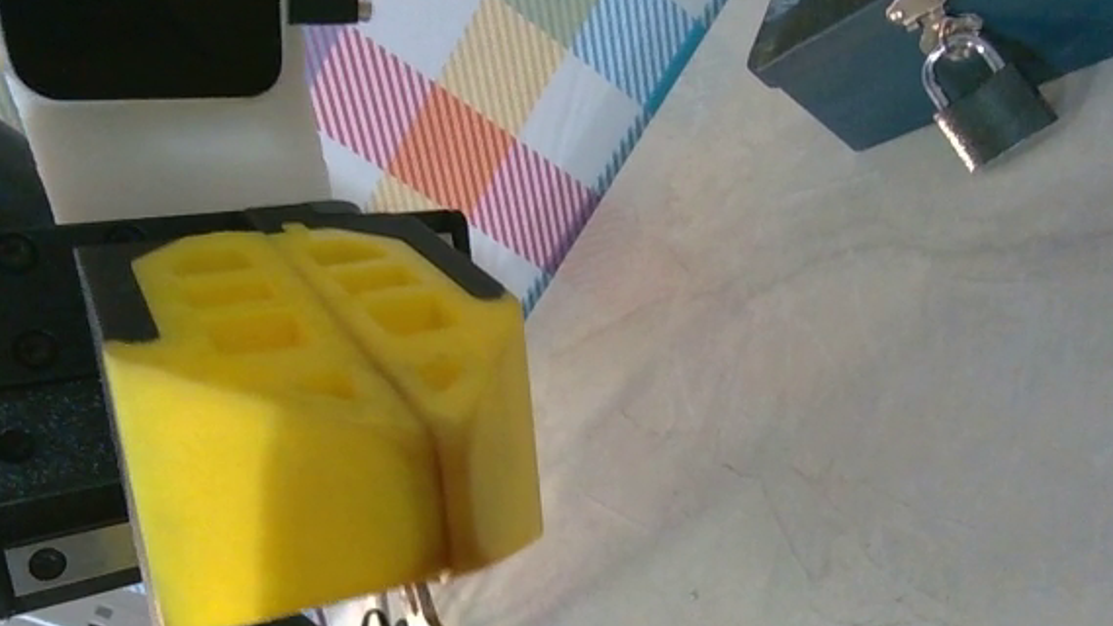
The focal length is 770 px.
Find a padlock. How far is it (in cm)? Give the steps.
Position in the image: (986, 108)
Edges: (944, 40), (1015, 146)
Size in pixels = sqrt((1015 - 944)**2 + (146 - 40)**2) = 128 px
Physical size ~ 4.9 cm
Depth = focal length * physical size / size in pixels = 770 * 4.9 / 128 = 29.5 cm
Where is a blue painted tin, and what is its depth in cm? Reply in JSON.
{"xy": [845, 32], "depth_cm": 31.6}
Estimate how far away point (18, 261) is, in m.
0.12
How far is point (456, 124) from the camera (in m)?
0.69
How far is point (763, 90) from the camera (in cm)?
49.7
